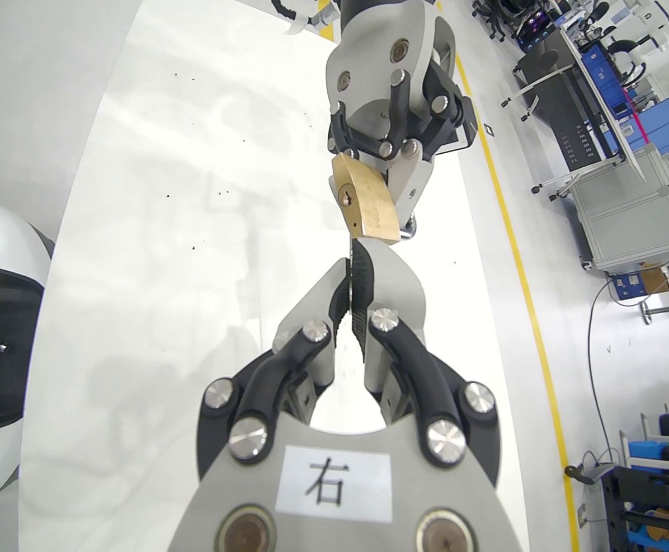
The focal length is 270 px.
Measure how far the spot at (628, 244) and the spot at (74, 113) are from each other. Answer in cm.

About 377.9 centimeters apart.

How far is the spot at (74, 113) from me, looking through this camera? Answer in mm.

884 millimeters.

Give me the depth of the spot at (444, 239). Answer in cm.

It's roughly 45.2 centimeters from the lens.

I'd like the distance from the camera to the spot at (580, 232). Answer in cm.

Close to 249.3 centimeters.

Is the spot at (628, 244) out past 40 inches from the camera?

Yes.

